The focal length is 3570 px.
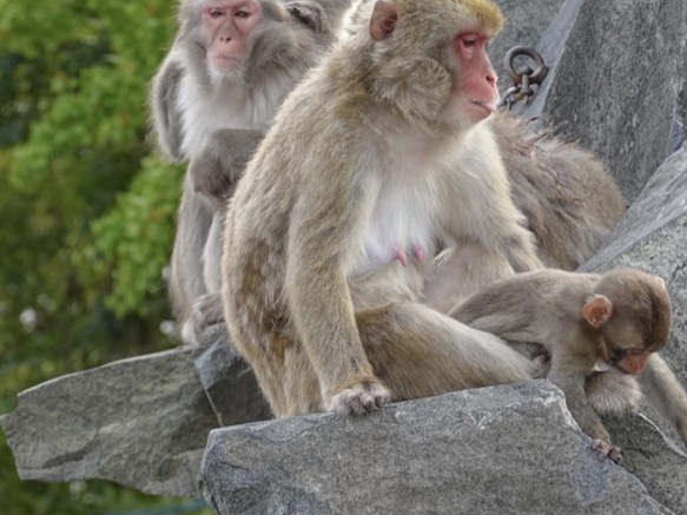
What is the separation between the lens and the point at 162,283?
2505 centimetres

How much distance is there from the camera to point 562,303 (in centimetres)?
758

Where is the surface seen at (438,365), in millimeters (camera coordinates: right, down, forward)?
(201, 228, 7510)

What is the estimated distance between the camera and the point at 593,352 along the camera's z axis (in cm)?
752

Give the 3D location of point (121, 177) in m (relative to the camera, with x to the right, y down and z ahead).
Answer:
(-1.68, -0.61, 27.01)

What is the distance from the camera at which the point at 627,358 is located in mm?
7428

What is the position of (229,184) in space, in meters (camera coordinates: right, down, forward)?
(-0.38, -0.24, 11.90)

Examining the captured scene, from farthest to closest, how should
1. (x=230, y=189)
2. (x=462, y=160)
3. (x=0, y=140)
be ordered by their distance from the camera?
(x=0, y=140), (x=230, y=189), (x=462, y=160)

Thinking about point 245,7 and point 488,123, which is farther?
point 245,7

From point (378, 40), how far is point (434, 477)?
138 centimetres

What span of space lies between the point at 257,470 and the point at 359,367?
16.2 inches

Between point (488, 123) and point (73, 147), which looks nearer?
point (488, 123)

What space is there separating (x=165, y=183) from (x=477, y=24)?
1342 cm

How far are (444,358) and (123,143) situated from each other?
16.4m

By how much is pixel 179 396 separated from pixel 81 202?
1494cm

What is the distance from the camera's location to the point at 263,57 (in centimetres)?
1208

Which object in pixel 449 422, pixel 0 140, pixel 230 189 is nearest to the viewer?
pixel 449 422

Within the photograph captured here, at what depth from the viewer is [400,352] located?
7.55m

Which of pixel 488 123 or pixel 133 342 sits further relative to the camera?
pixel 133 342

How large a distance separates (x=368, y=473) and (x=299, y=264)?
0.80m

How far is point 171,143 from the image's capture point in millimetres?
13301

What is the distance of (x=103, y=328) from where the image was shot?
87.2 ft

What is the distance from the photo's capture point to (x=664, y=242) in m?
8.30
